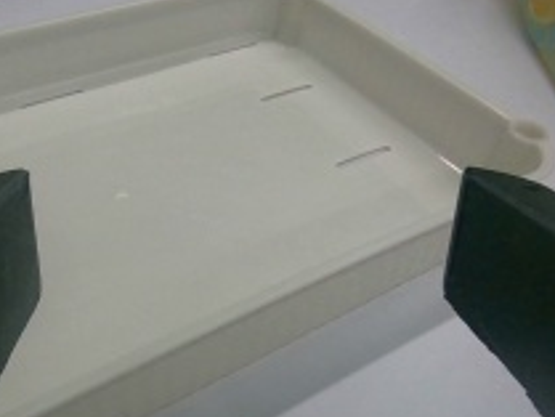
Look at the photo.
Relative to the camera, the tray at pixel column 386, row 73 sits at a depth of 31.4 centimeters.
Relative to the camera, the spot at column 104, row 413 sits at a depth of 16.6 centimeters.
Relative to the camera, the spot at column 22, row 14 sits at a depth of 36.9 centimeters.
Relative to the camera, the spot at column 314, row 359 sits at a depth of 21.0 centimeters.
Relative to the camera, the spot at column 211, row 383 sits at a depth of 19.6 centimeters.
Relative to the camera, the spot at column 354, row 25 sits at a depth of 32.1 centimeters.
